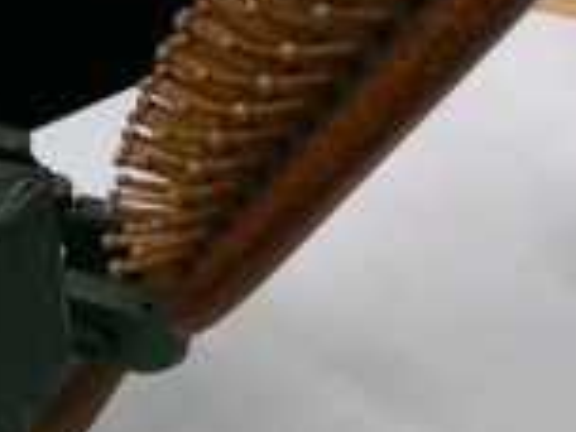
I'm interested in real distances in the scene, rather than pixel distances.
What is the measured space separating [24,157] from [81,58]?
123.0cm

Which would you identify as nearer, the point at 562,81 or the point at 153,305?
the point at 153,305

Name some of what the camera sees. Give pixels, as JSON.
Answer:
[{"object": "hairbrush", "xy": [380, 20]}]

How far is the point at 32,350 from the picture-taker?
8.8 cm

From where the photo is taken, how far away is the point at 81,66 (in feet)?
4.629

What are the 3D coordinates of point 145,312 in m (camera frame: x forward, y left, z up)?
(0.200, 0.033, -0.022)

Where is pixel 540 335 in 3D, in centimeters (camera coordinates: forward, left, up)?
(29.1, -9.0, -4.2)

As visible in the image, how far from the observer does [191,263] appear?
0.153 m

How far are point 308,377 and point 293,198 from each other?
0.176 meters

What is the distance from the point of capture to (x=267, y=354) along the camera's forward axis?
0.312 metres

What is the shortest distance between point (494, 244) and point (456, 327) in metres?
0.052

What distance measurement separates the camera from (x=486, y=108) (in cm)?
43.7

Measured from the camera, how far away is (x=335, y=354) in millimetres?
305

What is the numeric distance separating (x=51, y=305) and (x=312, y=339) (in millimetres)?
227

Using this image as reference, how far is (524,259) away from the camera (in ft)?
1.078

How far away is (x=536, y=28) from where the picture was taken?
51.4 centimetres

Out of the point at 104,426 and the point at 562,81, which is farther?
the point at 562,81

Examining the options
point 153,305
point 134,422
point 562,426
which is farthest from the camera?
point 134,422
